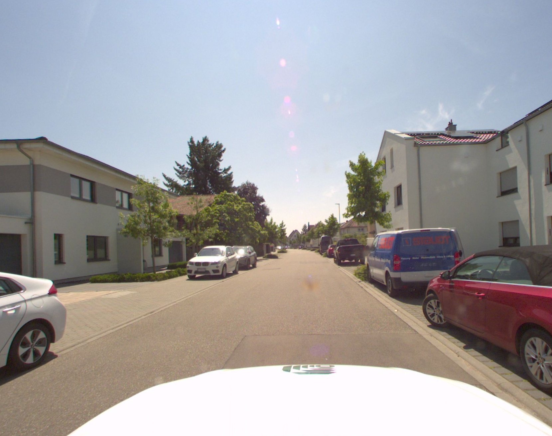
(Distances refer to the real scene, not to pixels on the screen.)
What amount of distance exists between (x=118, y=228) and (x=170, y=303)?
14216 mm

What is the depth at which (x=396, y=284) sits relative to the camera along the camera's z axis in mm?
8217

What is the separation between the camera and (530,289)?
3.12m

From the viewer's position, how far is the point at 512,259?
3.64m

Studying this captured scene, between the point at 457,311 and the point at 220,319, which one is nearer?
the point at 457,311

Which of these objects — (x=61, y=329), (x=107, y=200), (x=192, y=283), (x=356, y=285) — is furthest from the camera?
(x=107, y=200)

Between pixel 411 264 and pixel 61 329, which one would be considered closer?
pixel 61 329

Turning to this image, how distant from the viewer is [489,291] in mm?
3761

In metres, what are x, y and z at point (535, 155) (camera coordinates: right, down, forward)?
(12.69, -3.01, 14.93)

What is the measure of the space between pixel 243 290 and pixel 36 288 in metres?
6.98

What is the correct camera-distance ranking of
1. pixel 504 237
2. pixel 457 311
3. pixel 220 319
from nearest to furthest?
pixel 457 311 → pixel 220 319 → pixel 504 237

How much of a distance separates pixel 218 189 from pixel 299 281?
160 ft

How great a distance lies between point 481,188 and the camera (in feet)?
61.8

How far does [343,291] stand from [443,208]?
12387mm

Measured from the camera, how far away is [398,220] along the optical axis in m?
21.1

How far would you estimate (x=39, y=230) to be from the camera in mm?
15556

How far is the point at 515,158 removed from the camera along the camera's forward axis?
53.7 feet

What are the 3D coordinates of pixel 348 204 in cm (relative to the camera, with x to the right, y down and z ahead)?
(328, -57, 1424)

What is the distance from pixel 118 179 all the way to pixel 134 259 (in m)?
5.17

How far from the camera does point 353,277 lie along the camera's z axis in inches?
565

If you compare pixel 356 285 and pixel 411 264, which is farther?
pixel 356 285

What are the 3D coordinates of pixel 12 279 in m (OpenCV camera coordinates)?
(-3.54, 0.83, 4.65)

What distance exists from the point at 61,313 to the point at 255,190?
5111 cm
